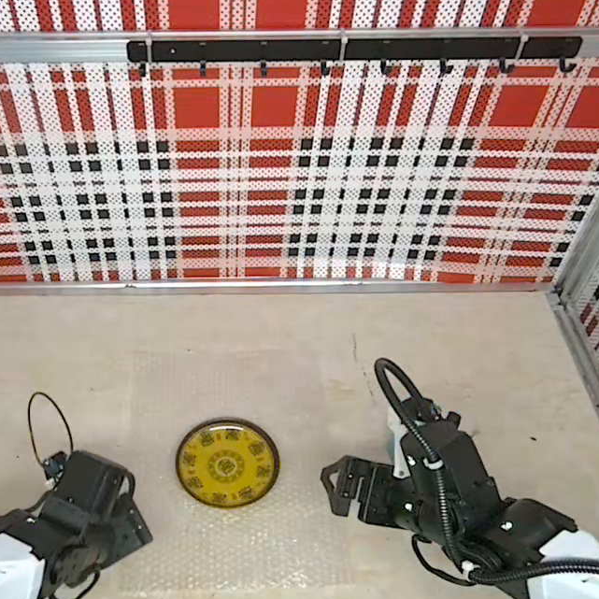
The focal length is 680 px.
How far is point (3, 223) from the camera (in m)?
1.183
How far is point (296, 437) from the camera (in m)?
1.050
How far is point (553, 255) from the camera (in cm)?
123.4
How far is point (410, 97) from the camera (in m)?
1.005
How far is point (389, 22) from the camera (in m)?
0.910
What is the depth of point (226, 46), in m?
0.898
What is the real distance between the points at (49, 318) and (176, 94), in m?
0.455
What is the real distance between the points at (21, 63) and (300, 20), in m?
0.388
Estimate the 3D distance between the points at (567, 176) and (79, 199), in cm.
80.0
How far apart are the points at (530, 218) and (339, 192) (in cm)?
33.4
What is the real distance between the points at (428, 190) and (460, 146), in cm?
9.4
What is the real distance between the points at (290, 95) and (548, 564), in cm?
72.0
